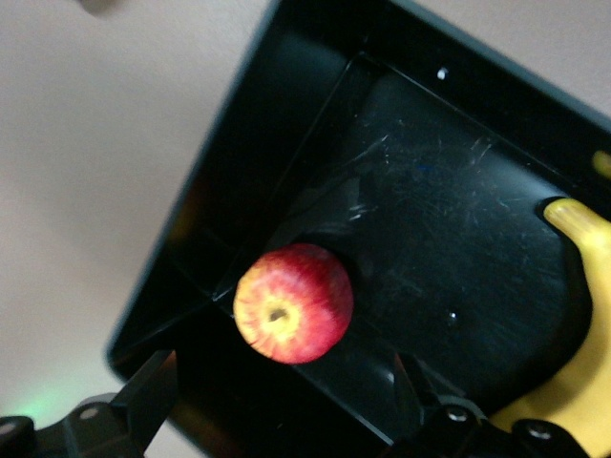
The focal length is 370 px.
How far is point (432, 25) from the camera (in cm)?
12.7
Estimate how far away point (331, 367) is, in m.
0.283
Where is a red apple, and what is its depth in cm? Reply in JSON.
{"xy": [293, 302], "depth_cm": 20.8}
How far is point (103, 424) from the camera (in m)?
0.100
